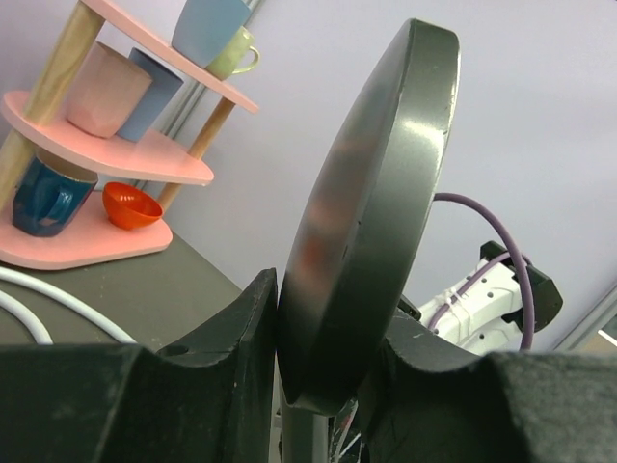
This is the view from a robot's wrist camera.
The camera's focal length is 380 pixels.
<question>Exceeds 8 cm in width: the orange bowl at (128, 204)?
1. Yes
2. No</question>
<answer>1</answer>
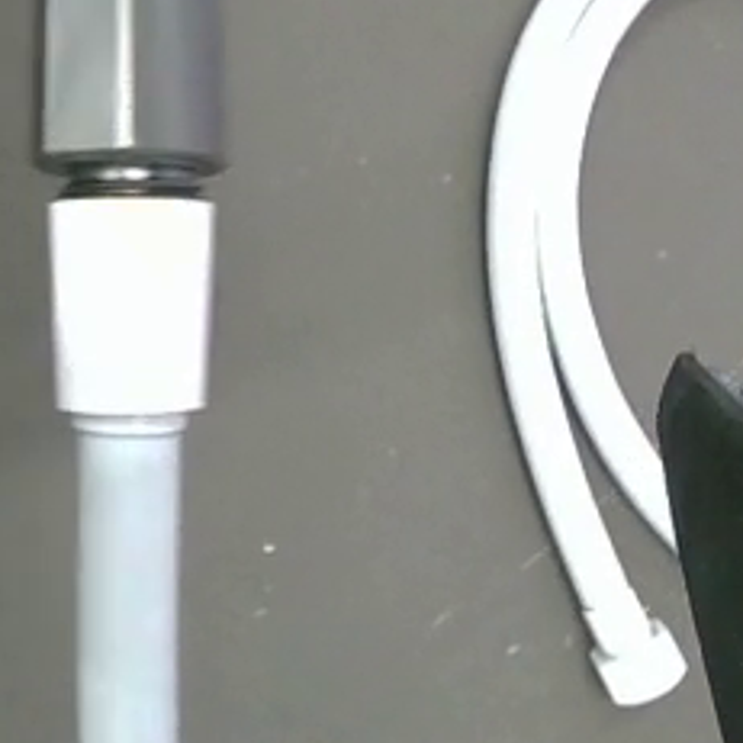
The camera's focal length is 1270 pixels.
<question>Exceeds 0.8 cm in width: the white fitting at (130, 313)?
1. No
2. Yes</question>
<answer>2</answer>
